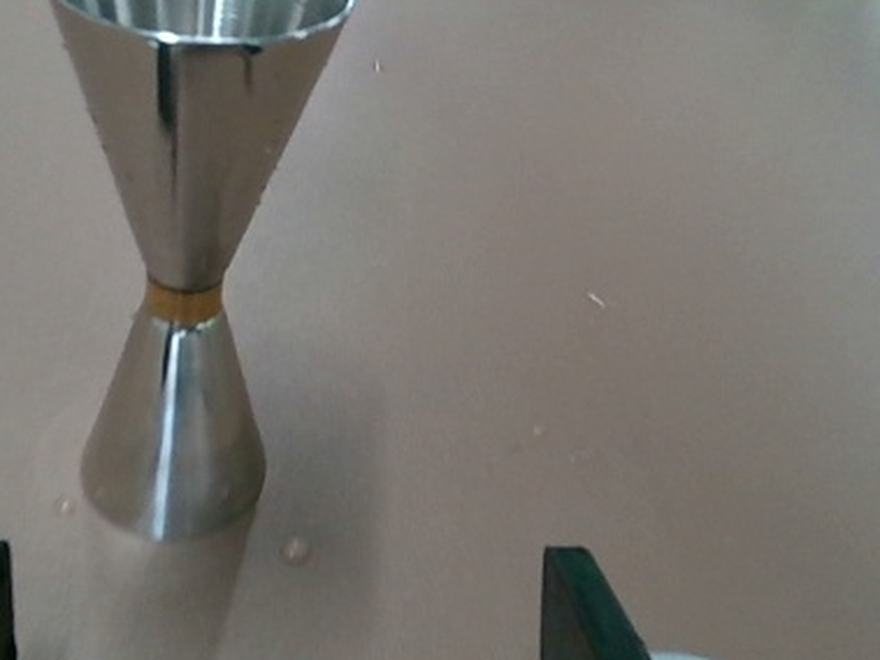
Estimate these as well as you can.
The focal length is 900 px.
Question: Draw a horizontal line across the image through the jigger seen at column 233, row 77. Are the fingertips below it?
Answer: yes

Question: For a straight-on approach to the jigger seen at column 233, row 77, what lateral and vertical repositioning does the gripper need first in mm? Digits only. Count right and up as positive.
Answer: -4, 85

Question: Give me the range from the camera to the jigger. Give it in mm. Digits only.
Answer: 126

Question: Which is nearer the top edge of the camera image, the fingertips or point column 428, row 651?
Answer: the fingertips

